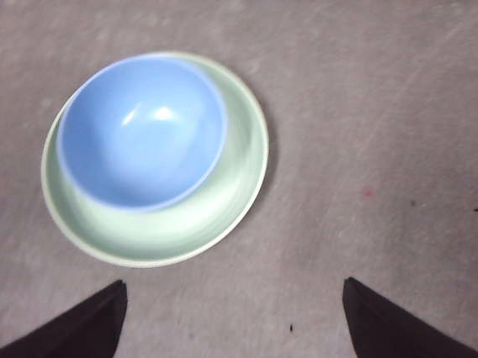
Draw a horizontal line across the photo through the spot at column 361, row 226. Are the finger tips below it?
yes
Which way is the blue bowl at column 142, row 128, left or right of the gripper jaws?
left
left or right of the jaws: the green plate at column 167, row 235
left
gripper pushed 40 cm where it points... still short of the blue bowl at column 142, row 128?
no
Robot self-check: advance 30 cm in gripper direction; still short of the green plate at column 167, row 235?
no
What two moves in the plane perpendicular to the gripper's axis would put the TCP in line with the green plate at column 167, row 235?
6.0 cm left, 7.8 cm down
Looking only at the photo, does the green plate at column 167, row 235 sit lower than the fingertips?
no
